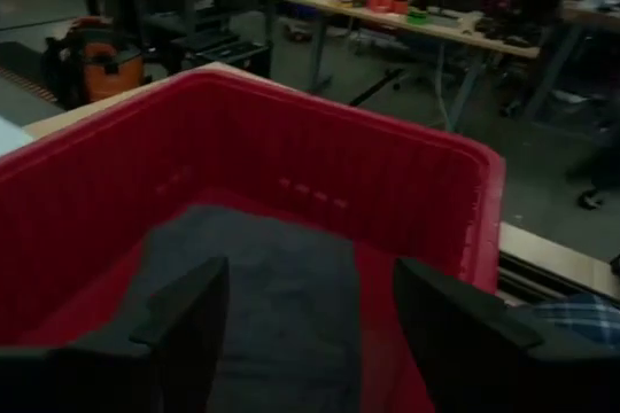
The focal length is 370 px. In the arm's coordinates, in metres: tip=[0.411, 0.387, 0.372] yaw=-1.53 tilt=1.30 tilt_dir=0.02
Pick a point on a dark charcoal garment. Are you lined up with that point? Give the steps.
Dark charcoal garment: at (291, 360)
Going straight down, the gripper lands: below the picture
Offset right in the picture ≈ 0.011 m
Offset up in the picture ≈ 0.115 m
Picture right, in the arm's axes = (cos(yaw), sin(yaw)) = (cos(-1.53), sin(-1.53)) = (0.041, -0.999)
Picture up, in the arm's axes = (-sin(yaw), cos(yaw)) = (0.999, 0.041)
Move = offset right × picture right + offset up × picture up = 0.011 × (0.041, -0.999) + 0.115 × (0.999, 0.041) = (0.115, -0.006) m
New position = tip + move = (0.411, 0.387) + (0.115, -0.006) = (0.526, 0.381) m
Length of the move = √(0.115² + (-0.006)²) = 0.115 m
Lined up (within 0.02 m)? 0.115 ≥ 0.02, so no
